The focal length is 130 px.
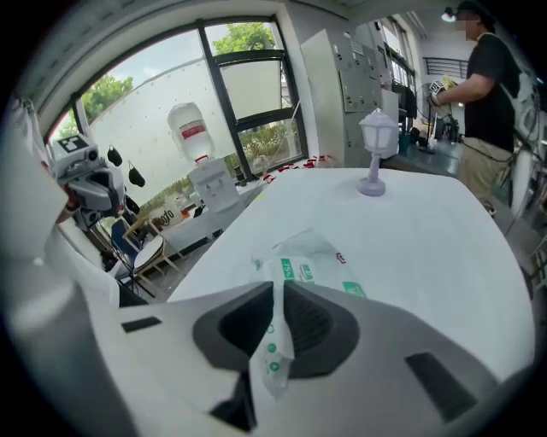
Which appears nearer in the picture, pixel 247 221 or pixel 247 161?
pixel 247 221

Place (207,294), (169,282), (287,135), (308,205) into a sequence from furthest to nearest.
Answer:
(287,135) > (169,282) > (308,205) > (207,294)

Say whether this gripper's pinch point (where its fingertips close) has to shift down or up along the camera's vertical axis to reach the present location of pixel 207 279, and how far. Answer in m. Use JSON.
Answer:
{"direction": "down", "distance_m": 0.065}

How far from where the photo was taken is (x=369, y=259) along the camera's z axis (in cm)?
16.7

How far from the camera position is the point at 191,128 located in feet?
2.41

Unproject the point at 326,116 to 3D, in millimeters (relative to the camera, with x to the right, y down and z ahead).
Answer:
(537, -1109, 1167)

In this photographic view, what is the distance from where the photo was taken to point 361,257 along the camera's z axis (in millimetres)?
175

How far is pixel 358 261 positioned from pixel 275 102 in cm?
199.4

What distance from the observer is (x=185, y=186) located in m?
1.40

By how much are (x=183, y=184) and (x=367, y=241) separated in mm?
1833

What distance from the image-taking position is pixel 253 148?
1572 millimetres

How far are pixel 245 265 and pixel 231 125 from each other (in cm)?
156.1

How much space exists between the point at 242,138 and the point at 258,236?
1570 mm

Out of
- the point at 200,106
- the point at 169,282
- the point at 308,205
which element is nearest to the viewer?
the point at 308,205

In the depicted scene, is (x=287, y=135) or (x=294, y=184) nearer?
(x=294, y=184)

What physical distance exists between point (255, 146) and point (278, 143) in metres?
0.34

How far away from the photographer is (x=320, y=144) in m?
1.50

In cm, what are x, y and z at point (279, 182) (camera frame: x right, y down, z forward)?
(0.9, -12.4, 45.9)

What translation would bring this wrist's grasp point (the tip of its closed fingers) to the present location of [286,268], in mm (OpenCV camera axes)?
(18, 10, 43)

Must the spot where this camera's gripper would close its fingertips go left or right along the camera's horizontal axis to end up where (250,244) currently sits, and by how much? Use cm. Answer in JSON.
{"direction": "left", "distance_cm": 4.7}

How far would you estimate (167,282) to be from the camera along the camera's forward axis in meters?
1.17

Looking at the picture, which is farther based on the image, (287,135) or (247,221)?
(287,135)

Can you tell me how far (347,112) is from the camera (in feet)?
3.21

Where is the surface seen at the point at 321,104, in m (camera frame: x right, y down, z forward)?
(0.490, -1.242, 1.119)

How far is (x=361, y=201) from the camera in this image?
270 millimetres

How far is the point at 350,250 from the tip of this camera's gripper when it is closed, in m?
0.15

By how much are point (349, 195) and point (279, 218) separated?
189 millimetres
